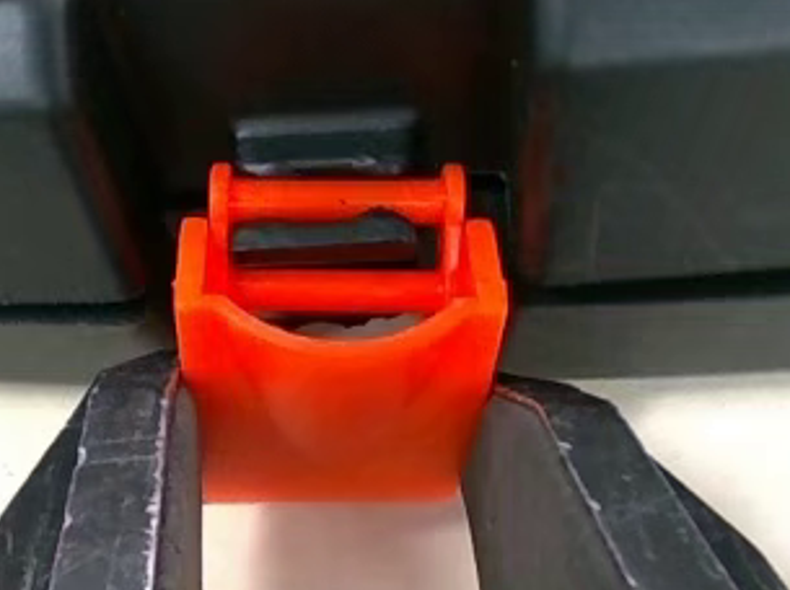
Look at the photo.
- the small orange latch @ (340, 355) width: 27 mm
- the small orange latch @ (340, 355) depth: 84 mm
